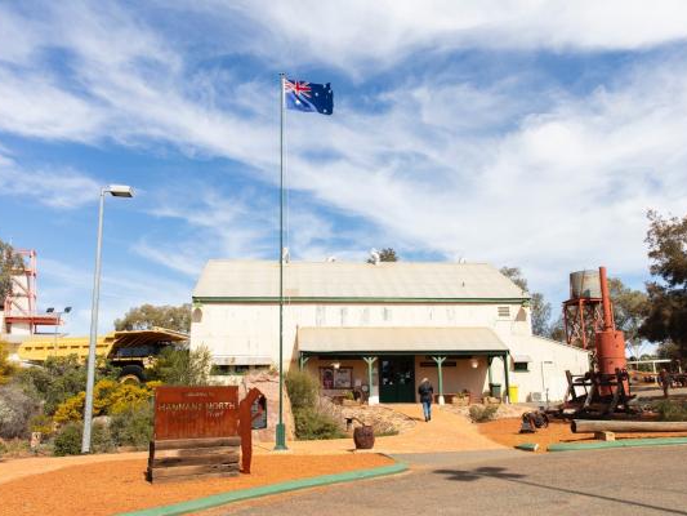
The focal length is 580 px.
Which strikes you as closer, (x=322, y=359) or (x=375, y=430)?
(x=375, y=430)

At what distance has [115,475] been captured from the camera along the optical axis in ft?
35.1

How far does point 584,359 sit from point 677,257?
400 inches

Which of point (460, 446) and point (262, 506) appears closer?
point (262, 506)

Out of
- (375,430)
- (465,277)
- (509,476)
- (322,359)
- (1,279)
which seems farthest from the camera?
(1,279)

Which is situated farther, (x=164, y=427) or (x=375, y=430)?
(x=375, y=430)

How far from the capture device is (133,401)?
20.9 meters

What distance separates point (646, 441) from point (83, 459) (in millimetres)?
13233

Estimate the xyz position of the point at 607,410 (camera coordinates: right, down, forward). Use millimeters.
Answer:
(8935, 5174, 19959)

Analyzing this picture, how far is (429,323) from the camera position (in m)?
31.4

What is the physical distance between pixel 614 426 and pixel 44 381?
889 inches

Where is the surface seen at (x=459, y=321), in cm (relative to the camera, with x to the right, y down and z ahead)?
(625, 345, 3158)

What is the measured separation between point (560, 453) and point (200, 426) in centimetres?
813

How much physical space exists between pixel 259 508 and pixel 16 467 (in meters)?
6.51

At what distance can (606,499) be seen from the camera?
26.1 feet

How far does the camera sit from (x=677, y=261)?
2331 cm

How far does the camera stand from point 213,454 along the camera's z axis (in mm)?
10640

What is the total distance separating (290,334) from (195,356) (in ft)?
19.1

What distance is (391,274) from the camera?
3475 cm

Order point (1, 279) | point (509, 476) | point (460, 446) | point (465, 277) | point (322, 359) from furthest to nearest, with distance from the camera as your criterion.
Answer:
point (1, 279)
point (465, 277)
point (322, 359)
point (460, 446)
point (509, 476)

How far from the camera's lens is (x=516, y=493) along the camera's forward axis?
860cm

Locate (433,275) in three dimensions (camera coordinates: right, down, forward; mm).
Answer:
(5361, 1045, 34819)

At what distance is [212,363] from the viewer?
91.5ft
